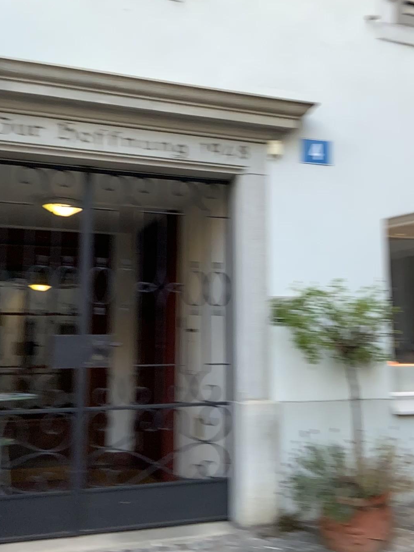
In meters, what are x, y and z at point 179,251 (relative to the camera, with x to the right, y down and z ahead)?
(-0.21, -0.20, 4.98)

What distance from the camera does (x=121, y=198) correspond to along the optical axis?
4389 millimetres

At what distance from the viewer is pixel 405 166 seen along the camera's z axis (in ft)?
12.8

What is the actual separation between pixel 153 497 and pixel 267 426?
2.33 feet

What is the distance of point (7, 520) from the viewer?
3210 millimetres

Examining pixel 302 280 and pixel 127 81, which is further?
pixel 302 280

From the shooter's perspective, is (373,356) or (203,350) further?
(203,350)

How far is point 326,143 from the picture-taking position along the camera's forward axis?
3746mm

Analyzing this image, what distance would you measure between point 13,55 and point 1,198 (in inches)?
53.8

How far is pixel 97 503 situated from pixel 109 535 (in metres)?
0.17

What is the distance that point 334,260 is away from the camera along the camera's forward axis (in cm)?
370

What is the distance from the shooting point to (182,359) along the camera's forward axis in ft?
16.1

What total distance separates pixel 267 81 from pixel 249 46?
24 centimetres

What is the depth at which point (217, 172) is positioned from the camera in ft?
11.7

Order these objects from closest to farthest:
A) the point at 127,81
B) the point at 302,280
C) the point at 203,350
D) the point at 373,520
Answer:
the point at 373,520, the point at 127,81, the point at 302,280, the point at 203,350

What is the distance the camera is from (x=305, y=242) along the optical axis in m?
3.66

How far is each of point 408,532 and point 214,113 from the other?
97.4 inches

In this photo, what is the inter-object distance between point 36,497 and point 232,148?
83.5 inches

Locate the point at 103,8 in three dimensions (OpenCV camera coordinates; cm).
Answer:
(-58, -151, 346)

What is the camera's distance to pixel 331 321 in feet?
10.7

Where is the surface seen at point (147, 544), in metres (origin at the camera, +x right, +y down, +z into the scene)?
(-0.30, 1.35, 3.25)

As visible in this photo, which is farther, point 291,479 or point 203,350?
point 203,350

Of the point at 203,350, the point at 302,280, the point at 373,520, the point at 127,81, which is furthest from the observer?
the point at 203,350
